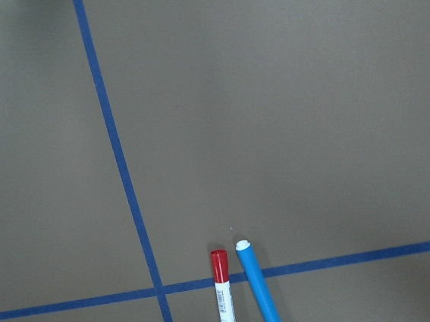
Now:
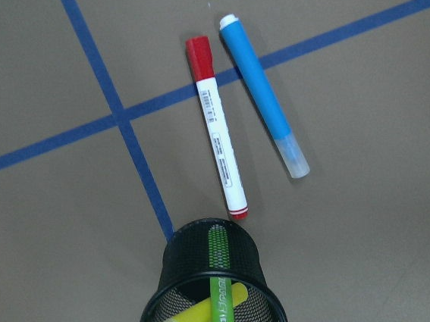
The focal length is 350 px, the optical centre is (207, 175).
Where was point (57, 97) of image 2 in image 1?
[118, 270]
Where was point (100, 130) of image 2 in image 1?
[144, 297]
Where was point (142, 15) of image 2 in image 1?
[183, 228]
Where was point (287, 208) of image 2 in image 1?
out of view
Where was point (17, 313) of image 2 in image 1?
out of view
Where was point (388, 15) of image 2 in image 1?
[366, 256]
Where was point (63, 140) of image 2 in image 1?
[118, 298]
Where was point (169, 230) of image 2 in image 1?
out of view
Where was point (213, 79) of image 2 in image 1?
[227, 282]
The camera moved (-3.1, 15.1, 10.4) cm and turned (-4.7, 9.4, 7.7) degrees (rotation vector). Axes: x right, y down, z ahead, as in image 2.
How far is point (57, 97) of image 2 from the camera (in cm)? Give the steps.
Same point in image 1: (118, 270)
Lens distortion: small
Without the rotation = (118, 270) rotated by (4.7, -9.4, -7.7) degrees = (69, 259)
Disparity in y = 259 - 97 = 162 px
Pixels from centre = 259 - 175 = 84 px
Depth = (focal length * move down - pixels from centre * move ahead) / disparity = (350 * 15.1 - 84 * 10.4) / 162 = (5285 - 873.6) / 162 = 4411.4 / 162 = 27.2 cm
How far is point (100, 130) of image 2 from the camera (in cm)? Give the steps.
Same point in image 1: (144, 297)
Lens distortion: small
Without the rotation = (144, 297) rotated by (4.7, -9.4, -7.7) degrees = (101, 281)
Disparity in y = 281 - 130 = 151 px
Pixels from centre = 281 - 175 = 106 px
Depth = (focal length * move down - pixels from centre * move ahead) / disparity = (350 * 15.1 - 106 * 10.4) / 151 = (5285 - 1102.4) / 151 = 4182.6 / 151 = 27.7 cm
